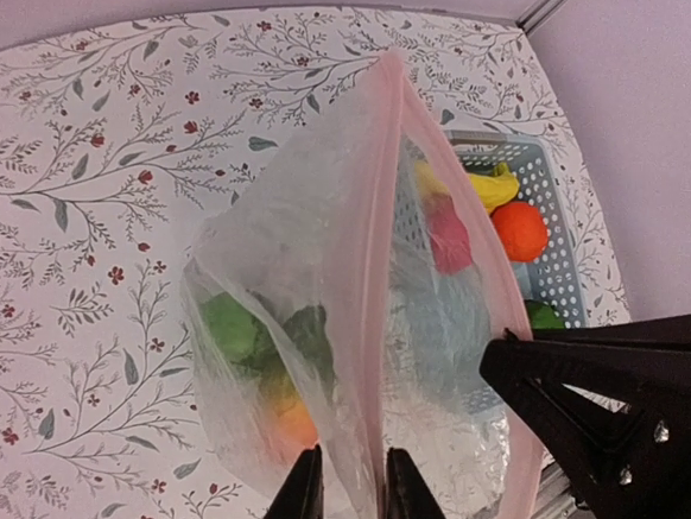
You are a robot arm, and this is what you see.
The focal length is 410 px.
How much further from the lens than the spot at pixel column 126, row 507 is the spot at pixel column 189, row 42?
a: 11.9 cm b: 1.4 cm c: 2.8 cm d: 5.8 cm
a
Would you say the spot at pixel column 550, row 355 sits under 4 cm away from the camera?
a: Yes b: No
b
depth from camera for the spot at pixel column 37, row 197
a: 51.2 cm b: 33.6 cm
b
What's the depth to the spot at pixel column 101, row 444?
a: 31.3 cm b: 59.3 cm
a
